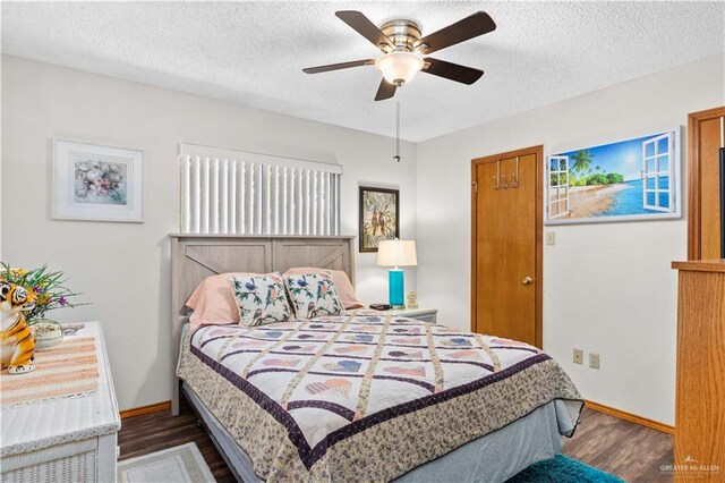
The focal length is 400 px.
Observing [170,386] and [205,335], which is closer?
[205,335]

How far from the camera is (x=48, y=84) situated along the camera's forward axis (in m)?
2.73

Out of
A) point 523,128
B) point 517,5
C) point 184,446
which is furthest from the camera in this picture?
point 523,128

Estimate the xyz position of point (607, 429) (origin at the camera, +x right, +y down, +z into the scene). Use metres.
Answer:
(1.75, 1.34, 2.83)

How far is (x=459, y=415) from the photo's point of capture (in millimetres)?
1737

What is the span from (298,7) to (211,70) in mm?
1084

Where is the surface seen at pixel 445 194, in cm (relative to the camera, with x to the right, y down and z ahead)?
(95, -54, 454)

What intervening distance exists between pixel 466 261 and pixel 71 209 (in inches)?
139

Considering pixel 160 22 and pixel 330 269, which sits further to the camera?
pixel 330 269

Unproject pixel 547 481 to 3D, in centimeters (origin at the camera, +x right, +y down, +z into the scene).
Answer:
(99, 128, 212)

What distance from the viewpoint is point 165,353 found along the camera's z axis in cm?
315

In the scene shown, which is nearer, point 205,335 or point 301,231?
point 205,335

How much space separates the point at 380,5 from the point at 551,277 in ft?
8.74

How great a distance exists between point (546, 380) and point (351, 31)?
7.35 ft

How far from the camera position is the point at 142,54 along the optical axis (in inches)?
103

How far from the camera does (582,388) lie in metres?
3.30

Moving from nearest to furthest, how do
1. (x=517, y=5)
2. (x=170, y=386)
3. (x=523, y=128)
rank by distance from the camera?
(x=517, y=5)
(x=170, y=386)
(x=523, y=128)

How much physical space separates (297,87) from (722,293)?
298 cm

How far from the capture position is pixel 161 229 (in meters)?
3.16

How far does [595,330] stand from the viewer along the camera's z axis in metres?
3.22

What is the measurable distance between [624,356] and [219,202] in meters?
3.50

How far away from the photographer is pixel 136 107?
3.05 m

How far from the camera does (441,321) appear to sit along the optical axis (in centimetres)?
456
